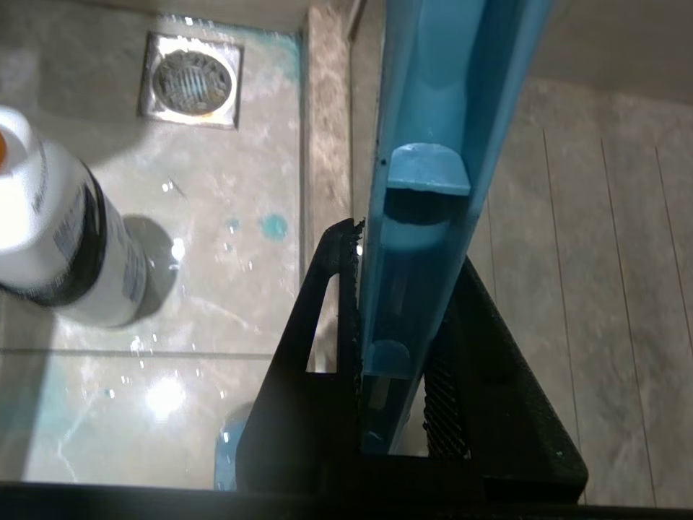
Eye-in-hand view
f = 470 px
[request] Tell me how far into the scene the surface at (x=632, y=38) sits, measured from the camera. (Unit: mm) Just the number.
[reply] 547
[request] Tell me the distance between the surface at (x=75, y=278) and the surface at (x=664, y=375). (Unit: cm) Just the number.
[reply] 59.4
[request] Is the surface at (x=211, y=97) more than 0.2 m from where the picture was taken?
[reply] Yes.
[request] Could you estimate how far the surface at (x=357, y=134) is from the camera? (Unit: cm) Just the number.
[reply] 48.5
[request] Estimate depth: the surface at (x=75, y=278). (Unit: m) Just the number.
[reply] 0.270
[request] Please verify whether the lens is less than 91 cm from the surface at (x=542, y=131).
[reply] Yes.
